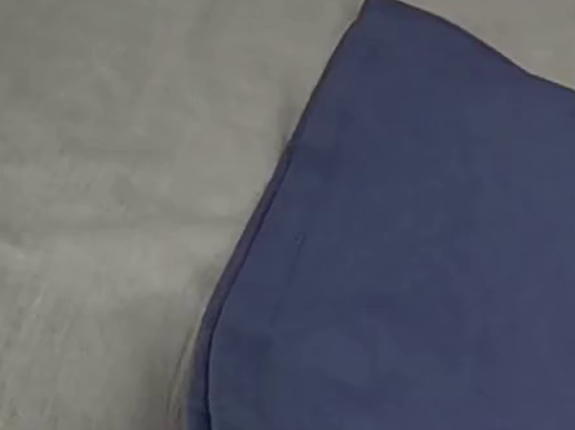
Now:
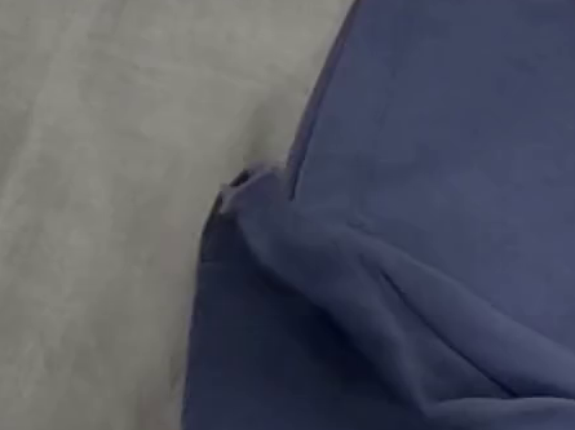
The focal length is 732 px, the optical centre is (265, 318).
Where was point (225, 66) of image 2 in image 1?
[269, 62]
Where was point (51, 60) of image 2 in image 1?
[165, 46]
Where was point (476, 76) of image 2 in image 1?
[418, 84]
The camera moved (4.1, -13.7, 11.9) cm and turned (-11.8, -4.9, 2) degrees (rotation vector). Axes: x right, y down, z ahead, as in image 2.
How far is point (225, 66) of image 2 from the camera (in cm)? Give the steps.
Same point in image 1: (269, 62)
Lens distortion: too large to triangulate
Depth by eye ~ 23.7 cm
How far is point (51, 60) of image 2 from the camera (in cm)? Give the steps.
Same point in image 1: (165, 46)
Lens distortion: too large to triangulate
Depth by eye ~ 22.8 cm
